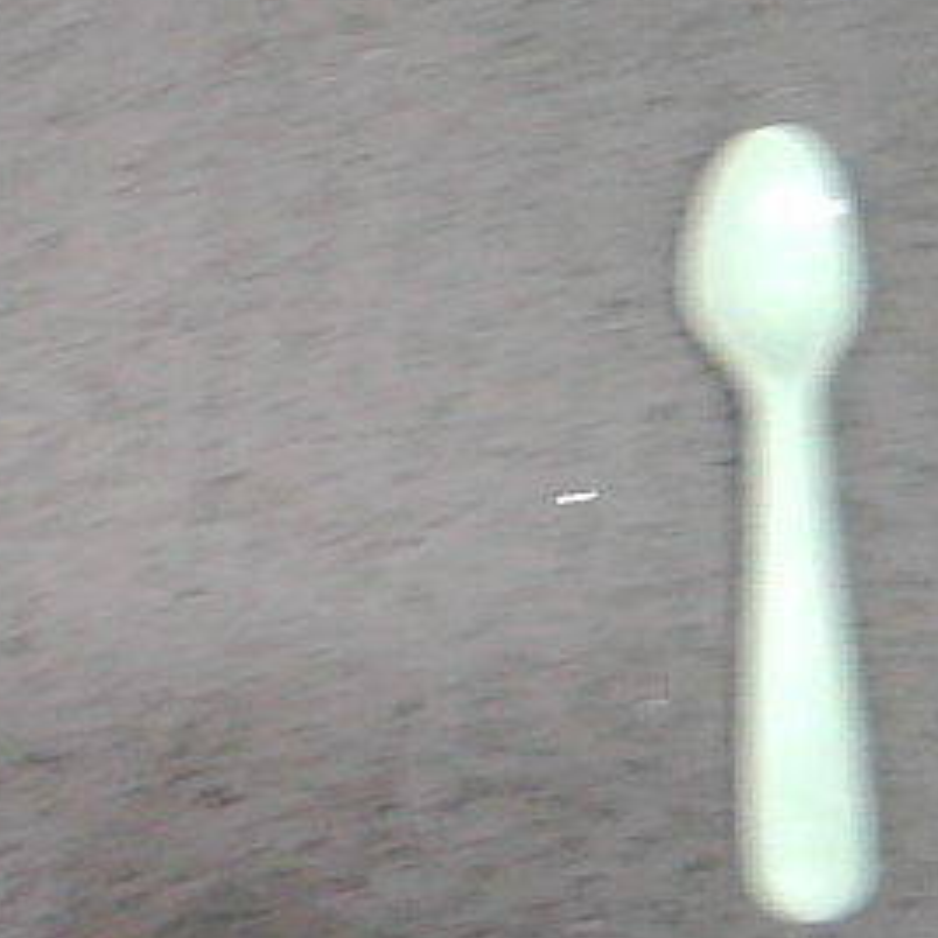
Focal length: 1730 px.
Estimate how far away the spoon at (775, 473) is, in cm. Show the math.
Physical size ~ 15.9 cm
Edges: (767, 127), (787, 918)
Size in pixels = sqrt((787 - 767)**2 + (918 - 127)**2) = 791 px
Distance = focal length * physical size / size in pixels = 1730 * 15.9 / 791 = 34.8 cm
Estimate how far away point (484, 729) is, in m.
0.33
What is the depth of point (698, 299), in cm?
34.7
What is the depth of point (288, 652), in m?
0.33
